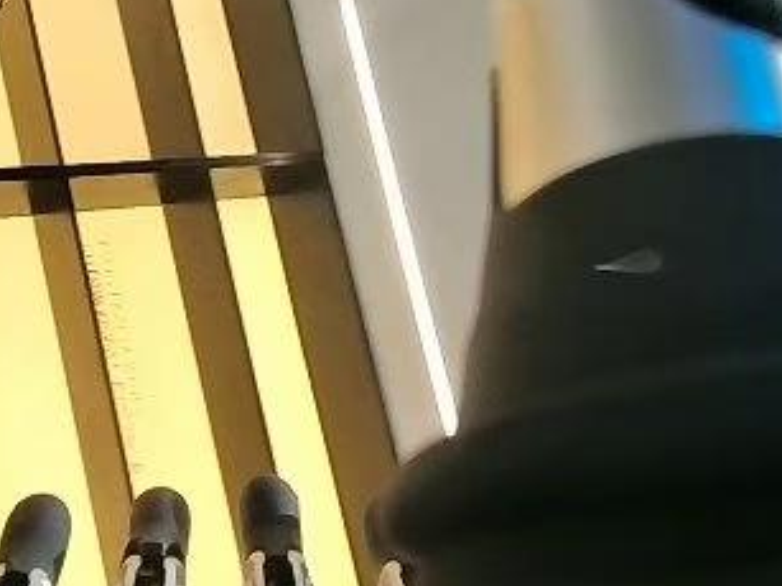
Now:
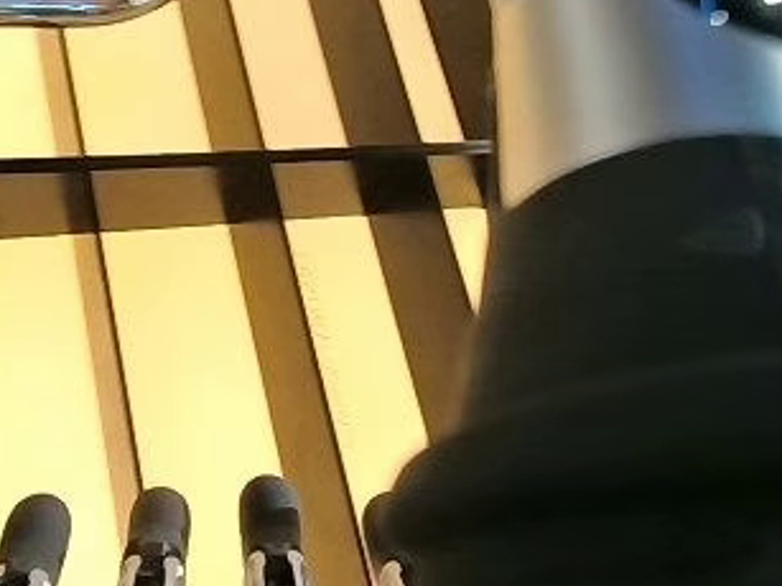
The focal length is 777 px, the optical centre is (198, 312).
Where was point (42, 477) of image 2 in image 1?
out of view
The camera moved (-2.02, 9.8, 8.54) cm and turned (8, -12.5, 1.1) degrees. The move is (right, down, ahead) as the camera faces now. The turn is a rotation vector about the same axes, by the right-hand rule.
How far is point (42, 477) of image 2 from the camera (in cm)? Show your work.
In image 1: out of view, so can't triangulate
Depth ~ 56.8 cm
